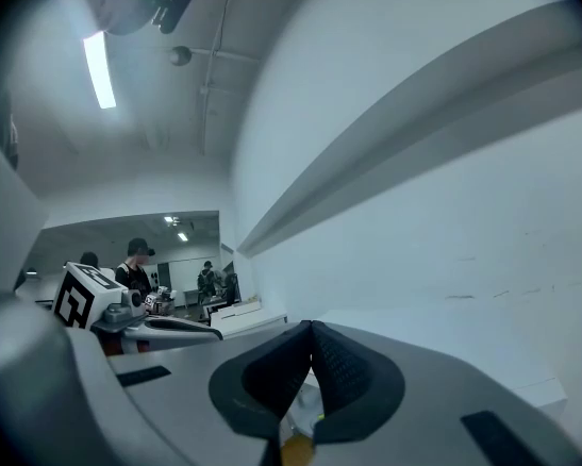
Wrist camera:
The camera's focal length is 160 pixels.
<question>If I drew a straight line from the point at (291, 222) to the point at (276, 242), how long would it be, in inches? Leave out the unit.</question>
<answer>11.9</answer>
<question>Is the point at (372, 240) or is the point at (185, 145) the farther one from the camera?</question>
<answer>point at (185, 145)</answer>
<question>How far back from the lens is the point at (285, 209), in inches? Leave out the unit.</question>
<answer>37.5</answer>
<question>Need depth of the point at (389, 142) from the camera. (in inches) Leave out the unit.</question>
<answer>16.2</answer>
